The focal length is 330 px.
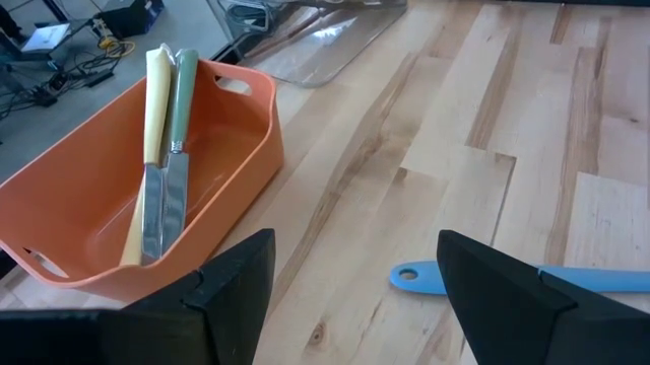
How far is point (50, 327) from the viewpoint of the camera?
0.117ft

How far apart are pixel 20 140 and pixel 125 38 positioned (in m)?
1.249

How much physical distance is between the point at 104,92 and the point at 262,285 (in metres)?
2.741

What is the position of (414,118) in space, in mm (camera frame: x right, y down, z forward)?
(86, -67, 326)

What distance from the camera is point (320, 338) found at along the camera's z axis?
214mm

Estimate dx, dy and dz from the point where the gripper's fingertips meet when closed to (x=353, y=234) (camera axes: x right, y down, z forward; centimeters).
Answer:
(1.0, 1.9, 14.7)

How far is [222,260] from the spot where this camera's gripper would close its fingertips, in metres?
0.046

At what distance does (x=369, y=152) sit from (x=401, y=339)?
164mm

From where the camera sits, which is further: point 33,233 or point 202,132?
point 202,132

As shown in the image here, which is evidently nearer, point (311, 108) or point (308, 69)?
point (311, 108)

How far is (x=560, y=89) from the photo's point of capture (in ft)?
1.037

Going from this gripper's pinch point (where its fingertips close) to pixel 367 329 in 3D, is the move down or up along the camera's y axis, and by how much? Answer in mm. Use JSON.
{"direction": "down", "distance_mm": 74}

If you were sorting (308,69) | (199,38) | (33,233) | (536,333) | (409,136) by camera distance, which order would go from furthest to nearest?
(199,38) > (308,69) > (409,136) > (33,233) > (536,333)

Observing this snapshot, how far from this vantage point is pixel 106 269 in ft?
0.868

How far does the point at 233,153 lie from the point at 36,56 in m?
3.155

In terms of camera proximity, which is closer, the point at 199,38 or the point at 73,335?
the point at 73,335

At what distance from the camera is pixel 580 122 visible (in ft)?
0.942

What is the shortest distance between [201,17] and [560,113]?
311.7cm

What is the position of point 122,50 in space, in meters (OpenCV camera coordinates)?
(-1.672, -1.106, 2.653)

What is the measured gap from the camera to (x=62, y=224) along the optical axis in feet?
0.884

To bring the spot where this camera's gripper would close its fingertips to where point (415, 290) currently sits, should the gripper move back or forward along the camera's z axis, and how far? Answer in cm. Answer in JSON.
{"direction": "forward", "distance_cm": 10.3}

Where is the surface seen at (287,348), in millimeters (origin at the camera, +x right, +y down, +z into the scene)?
(-26, 106, 214)

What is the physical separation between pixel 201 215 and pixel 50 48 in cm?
315.8

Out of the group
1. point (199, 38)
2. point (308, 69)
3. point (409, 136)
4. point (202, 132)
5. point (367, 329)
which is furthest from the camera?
point (199, 38)

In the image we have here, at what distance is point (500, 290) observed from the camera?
2.92 inches

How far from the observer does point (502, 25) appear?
398 millimetres

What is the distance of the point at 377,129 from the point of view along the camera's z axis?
324 millimetres
